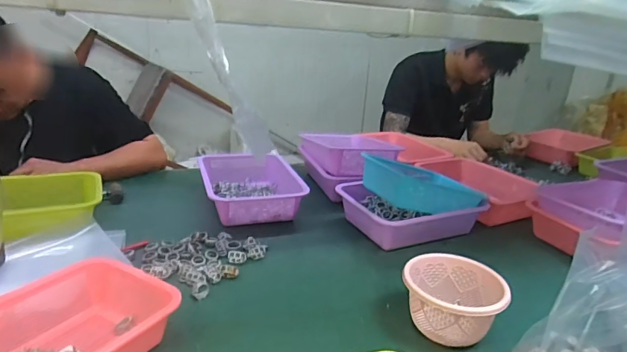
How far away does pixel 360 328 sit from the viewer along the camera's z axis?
0.645 metres

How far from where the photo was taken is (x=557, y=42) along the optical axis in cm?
75.7

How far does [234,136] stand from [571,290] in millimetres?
1481

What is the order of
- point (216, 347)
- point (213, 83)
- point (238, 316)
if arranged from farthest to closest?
point (213, 83) > point (238, 316) > point (216, 347)

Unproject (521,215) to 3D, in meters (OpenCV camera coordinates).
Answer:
(0.467, 0.088, 0.958)

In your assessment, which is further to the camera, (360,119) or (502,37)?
(360,119)

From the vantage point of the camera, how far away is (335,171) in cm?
104.7

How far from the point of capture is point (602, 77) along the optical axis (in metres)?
2.295

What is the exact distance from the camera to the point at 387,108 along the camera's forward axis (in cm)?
157.7

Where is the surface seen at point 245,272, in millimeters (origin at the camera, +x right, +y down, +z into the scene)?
(-120, 171, 754)

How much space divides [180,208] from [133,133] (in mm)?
270

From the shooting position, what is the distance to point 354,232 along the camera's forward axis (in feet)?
3.116

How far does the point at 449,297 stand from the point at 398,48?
1.651 meters

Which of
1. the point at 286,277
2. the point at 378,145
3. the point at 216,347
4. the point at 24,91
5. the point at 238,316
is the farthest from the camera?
the point at 378,145

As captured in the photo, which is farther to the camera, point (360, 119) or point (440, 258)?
point (360, 119)

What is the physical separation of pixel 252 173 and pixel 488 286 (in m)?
0.674

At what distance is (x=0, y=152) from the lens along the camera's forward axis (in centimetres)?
105.6

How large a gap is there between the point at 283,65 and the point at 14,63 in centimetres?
128.6

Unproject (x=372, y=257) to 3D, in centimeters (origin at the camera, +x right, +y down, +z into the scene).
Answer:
(11.4, 15.9, 82.8)

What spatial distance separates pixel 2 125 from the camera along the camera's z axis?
103.6 cm

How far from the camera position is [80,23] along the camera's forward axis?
1702 millimetres

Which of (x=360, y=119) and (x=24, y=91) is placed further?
(x=360, y=119)

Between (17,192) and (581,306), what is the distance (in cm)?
101.8
